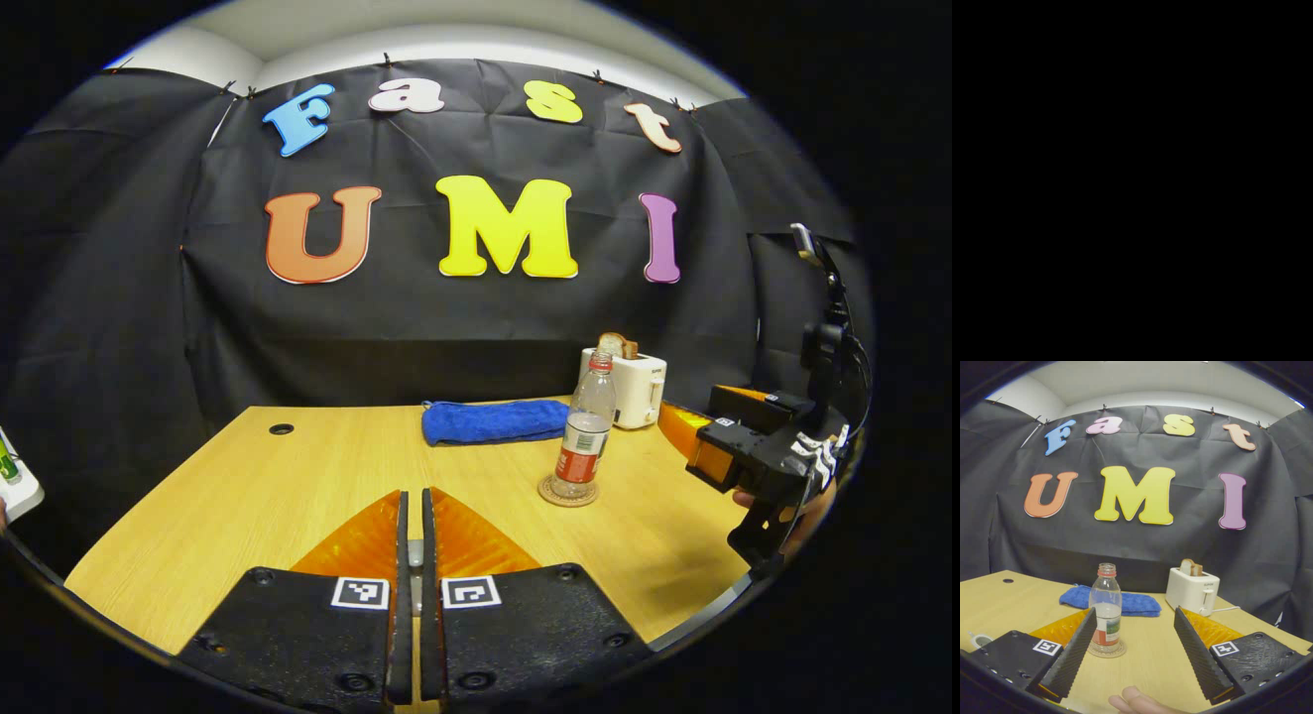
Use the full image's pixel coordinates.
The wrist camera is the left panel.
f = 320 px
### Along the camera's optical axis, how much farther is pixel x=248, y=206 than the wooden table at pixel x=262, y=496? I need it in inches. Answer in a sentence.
How much farther pixel x=248, y=206 is than the wooden table at pixel x=262, y=496 from the camera: 10.9 in.

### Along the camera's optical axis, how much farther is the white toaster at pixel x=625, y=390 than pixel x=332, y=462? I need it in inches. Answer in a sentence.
How much farther the white toaster at pixel x=625, y=390 is than pixel x=332, y=462 from the camera: 5.2 in.

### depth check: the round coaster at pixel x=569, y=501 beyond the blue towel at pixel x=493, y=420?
No.

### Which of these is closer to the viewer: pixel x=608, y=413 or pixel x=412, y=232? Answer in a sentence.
Pixel x=608, y=413 and pixel x=412, y=232 differ in depth, and the closer of them is pixel x=608, y=413.

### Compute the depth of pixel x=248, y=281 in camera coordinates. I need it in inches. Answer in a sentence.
The distance between the lens and pixel x=248, y=281 is 23.9 in.

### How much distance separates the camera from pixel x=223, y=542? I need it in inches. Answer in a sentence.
Pixel x=223, y=542 lies at roughly 8.0 in from the camera.

